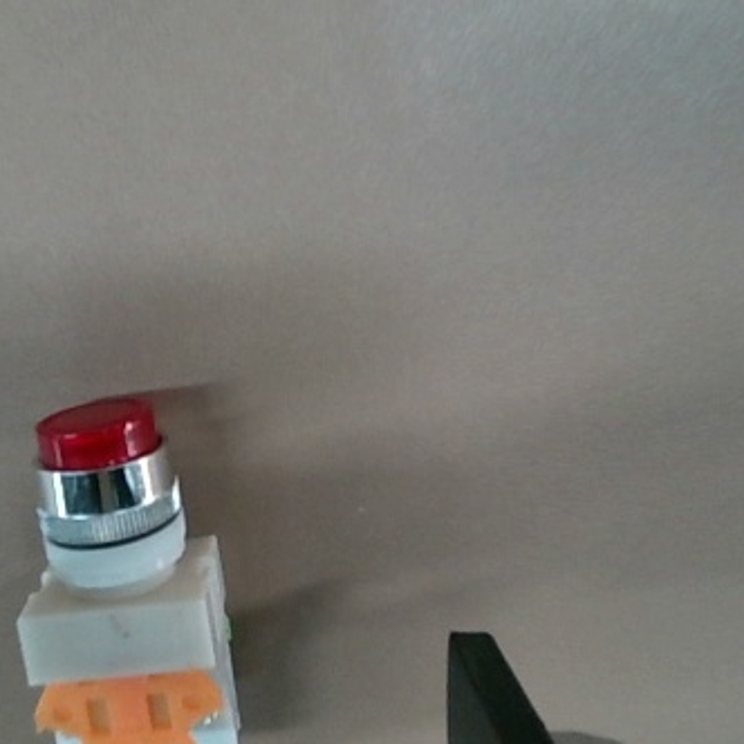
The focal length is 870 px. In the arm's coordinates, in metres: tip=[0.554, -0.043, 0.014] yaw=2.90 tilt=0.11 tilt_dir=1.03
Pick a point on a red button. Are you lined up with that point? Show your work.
Red button: pixel (119, 635)
Spot straight below the gripper: (196, 655)
Error right in the image ~ -0.014 m
Error up in the image ~ 0.004 m
Image right, in the arm's axes = (cos(yaw), sin(yaw)) = (cos(2.90), sin(2.90)) = (-0.971, 0.239)
Image up, in the arm's axes = (-sin(yaw), cos(yaw)) = (-0.239, -0.971)
Move = error right * image right + error up * image up = -0.014 * (-0.971, 0.239) + 0.004 * (-0.239, -0.971) = (0.013, -0.007) m
Goal = tip + move = (0.554, -0.043) + (0.013, -0.007) = (0.567, -0.050) m
Length of the move = sqrt(0.013**2 + (-0.007)**2) = 0.015 m
Lined up (within 0.02 m)? 0.015 < 0.02, so yes
